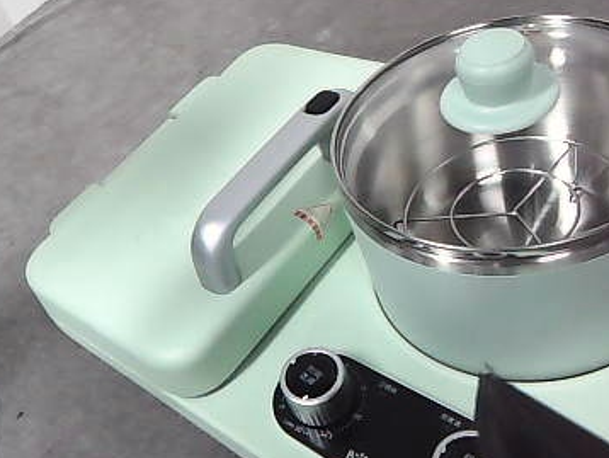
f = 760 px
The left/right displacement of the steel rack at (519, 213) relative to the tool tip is 13.9 cm to the right.
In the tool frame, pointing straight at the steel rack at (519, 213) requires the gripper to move down.
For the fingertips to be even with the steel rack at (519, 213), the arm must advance 24.8 cm.
